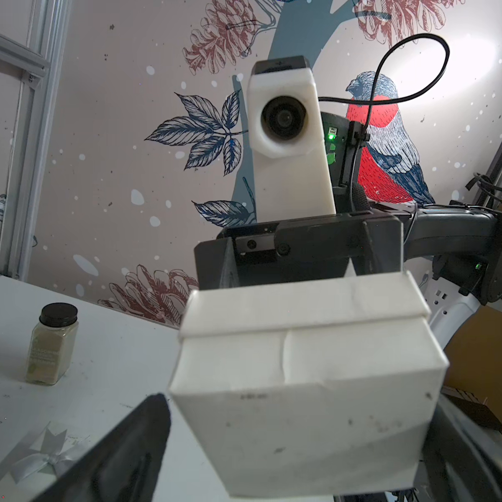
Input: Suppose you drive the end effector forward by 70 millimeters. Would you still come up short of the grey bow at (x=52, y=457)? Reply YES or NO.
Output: YES
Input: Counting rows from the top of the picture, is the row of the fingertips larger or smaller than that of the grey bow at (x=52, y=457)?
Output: smaller
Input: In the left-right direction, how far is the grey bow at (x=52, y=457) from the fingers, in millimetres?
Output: 259 to the left
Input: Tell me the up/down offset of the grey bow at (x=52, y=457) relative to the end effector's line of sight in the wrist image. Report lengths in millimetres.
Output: 242 down
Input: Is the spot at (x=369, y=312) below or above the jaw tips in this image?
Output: above
